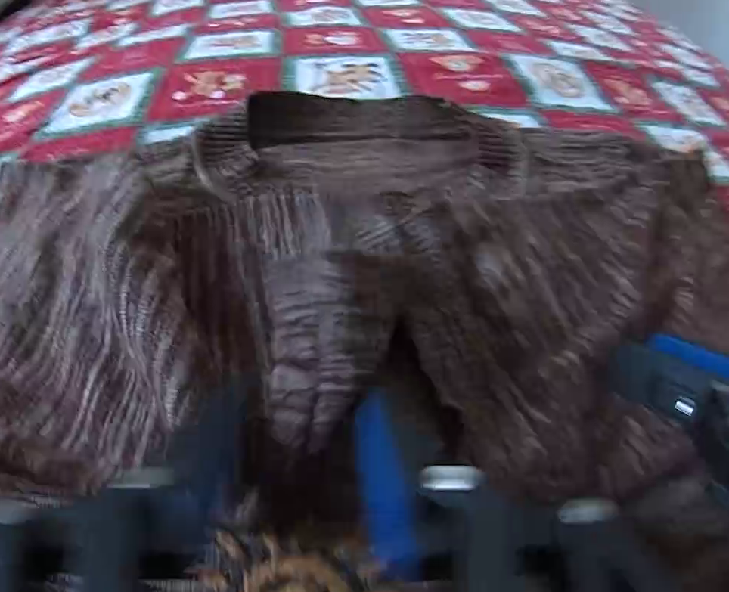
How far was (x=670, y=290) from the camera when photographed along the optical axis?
0.564 feet

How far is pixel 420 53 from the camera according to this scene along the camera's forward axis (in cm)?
35.9

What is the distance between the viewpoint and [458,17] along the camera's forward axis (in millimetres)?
466

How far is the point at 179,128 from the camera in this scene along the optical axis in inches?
10.43

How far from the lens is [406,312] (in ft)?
0.545

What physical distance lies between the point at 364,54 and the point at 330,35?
6.4 centimetres

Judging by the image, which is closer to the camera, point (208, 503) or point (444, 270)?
point (208, 503)

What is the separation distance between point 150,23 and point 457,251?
0.556m

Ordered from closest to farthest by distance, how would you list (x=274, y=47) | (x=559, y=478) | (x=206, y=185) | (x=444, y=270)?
1. (x=559, y=478)
2. (x=444, y=270)
3. (x=206, y=185)
4. (x=274, y=47)

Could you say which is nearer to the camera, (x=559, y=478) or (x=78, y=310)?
(x=559, y=478)

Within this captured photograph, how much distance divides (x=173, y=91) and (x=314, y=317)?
244mm

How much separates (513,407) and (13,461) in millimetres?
172

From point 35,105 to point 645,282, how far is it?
1.477 ft

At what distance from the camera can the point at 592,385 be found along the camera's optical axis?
0.480 feet

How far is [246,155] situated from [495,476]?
194 mm

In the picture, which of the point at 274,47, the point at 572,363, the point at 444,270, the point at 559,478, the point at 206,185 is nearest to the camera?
the point at 559,478

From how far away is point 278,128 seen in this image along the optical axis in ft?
0.820

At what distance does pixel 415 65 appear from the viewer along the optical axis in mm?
341

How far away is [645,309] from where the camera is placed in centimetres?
16.2

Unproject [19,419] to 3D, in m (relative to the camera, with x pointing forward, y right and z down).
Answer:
(0.130, -0.123, 0.048)

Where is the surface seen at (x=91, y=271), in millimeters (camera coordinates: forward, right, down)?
(163, -109, -9)

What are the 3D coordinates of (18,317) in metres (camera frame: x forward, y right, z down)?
(0.155, -0.144, 0.011)

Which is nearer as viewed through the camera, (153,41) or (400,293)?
(400,293)
